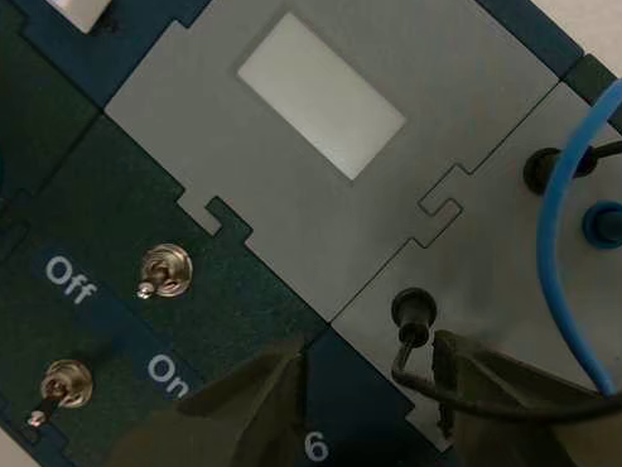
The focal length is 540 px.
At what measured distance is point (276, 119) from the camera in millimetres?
166

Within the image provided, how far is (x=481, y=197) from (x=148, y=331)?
0.373 feet

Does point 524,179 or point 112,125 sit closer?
point 524,179

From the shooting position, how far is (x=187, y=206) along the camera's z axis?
173 mm

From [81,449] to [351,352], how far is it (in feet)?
0.329

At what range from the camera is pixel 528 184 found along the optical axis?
15.3cm

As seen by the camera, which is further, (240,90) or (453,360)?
(240,90)

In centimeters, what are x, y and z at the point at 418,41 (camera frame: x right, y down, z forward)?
(3.2, -5.6, 15.8)

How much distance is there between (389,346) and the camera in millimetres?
163

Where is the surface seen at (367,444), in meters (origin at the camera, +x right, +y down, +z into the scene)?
(0.018, 0.067, 0.166)

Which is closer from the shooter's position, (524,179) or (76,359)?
(524,179)

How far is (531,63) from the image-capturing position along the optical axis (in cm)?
15.2

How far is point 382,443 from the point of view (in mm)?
165

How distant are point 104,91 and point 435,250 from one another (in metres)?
0.115

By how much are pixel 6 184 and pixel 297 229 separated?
0.322ft

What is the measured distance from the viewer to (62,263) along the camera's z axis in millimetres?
181

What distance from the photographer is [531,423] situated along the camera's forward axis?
0.082 meters

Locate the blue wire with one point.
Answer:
[550, 240]
